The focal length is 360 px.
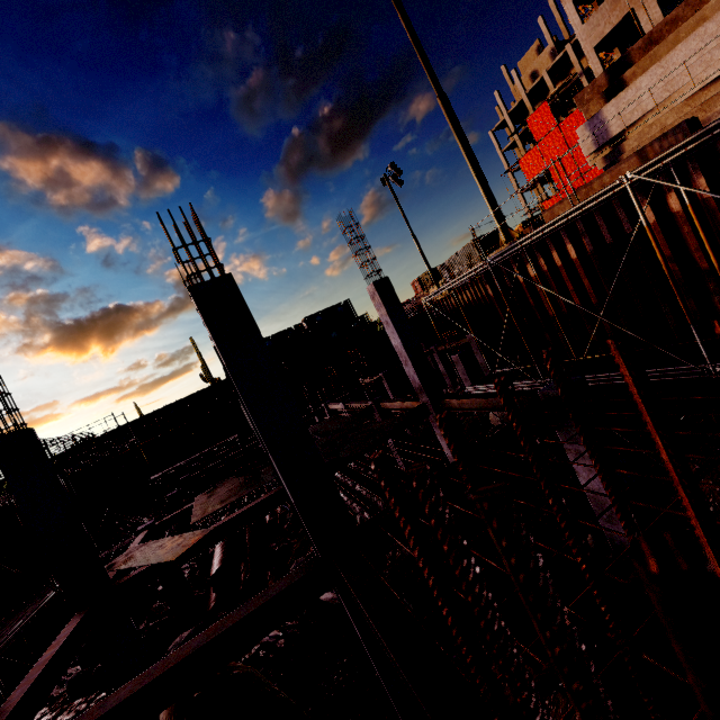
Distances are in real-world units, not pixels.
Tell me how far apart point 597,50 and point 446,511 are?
40.4 m

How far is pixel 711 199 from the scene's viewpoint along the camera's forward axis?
7.07 meters

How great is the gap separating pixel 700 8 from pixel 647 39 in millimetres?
1095

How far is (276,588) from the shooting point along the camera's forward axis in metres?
4.87

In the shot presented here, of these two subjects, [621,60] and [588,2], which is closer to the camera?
[621,60]

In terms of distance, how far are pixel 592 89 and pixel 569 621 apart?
15.6 meters

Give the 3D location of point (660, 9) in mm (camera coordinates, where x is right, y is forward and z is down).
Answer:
(19292, 23078, -22465)

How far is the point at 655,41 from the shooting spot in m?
9.76

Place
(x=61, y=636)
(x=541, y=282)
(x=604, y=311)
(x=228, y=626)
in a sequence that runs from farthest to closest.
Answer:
(x=541, y=282)
(x=604, y=311)
(x=61, y=636)
(x=228, y=626)

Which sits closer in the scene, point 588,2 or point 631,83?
point 631,83

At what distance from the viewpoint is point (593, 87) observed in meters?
11.2

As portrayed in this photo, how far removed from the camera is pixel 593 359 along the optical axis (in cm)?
1048

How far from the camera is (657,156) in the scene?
20.4ft

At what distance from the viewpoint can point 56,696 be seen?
481 inches

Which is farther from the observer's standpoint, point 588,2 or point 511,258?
point 588,2

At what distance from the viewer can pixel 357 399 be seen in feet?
119

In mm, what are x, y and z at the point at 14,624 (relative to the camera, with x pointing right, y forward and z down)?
(-11193, 11648, 8573)

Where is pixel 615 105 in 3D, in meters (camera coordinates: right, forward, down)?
(7.40, 10.41, -7.37)

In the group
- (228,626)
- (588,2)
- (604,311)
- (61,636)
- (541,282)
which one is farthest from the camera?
(588,2)

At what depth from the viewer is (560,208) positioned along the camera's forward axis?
437 inches

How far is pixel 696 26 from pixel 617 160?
3034mm

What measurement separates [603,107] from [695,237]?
5864 mm

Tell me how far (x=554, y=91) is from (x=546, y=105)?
180 cm
